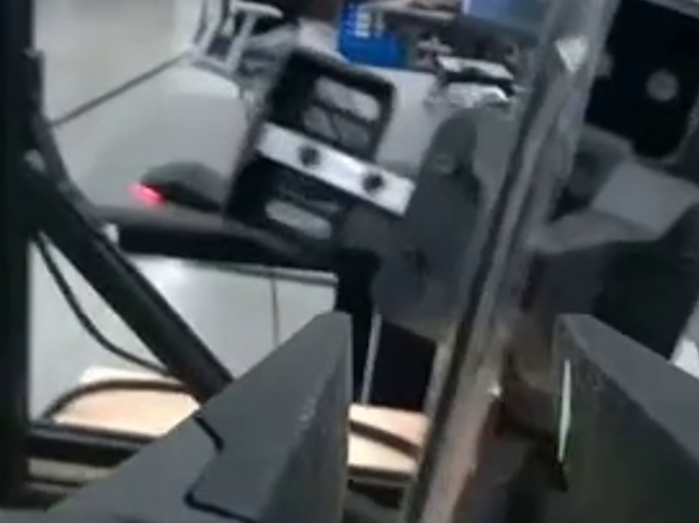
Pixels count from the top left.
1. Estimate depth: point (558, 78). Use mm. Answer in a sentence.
Point (558, 78) sits about 123 mm away.
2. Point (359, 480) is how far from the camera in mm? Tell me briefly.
590 mm, roughly.
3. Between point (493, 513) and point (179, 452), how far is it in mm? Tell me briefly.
About 526 mm, straight-line.
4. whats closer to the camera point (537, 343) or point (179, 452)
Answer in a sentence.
Point (179, 452) is nearer the lens.
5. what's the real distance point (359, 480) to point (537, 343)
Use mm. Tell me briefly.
Best guess: 419 mm.
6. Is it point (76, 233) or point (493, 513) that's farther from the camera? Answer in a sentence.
I think point (493, 513).
